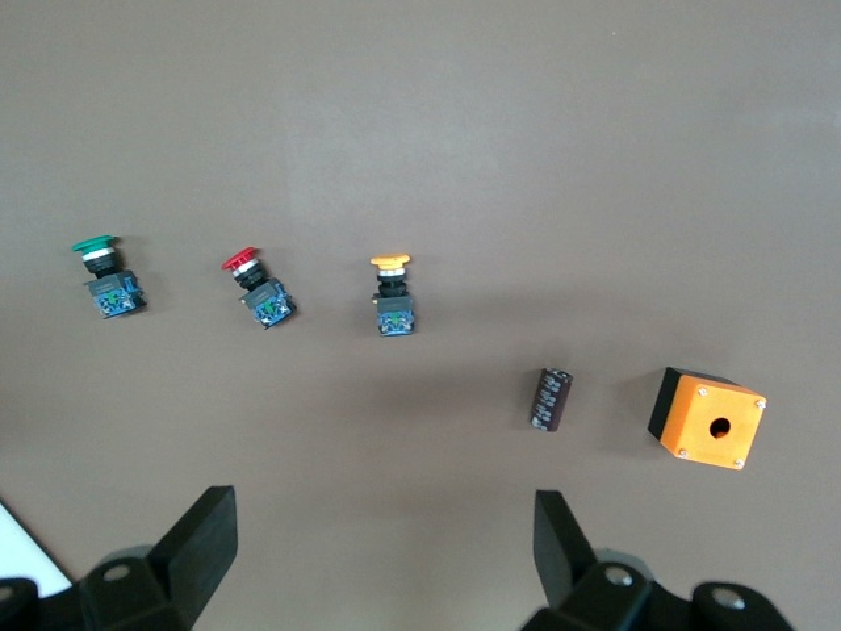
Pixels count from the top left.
Along the approach vector, what's the offset from the TCP to the small black cylinder located at column 553, row 387?

Approximately 35.5 centimetres.

